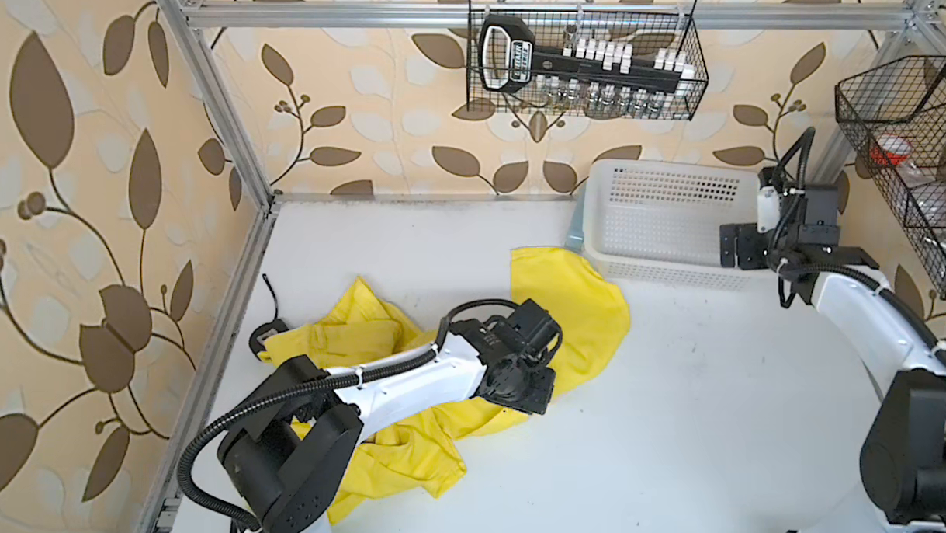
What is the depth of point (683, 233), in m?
1.174
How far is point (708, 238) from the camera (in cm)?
116.4
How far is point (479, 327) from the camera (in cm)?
66.6
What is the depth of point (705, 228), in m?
1.180
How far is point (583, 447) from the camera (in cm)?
91.4
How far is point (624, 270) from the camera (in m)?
1.053
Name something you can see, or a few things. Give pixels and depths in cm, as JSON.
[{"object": "red capped item in basket", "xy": [892, 150], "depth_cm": 82.1}]
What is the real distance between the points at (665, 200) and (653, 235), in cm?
8.2
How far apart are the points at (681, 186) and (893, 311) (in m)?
0.639
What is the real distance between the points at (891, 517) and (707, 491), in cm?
37.7
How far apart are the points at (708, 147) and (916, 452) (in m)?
0.800
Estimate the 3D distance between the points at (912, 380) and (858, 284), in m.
0.155
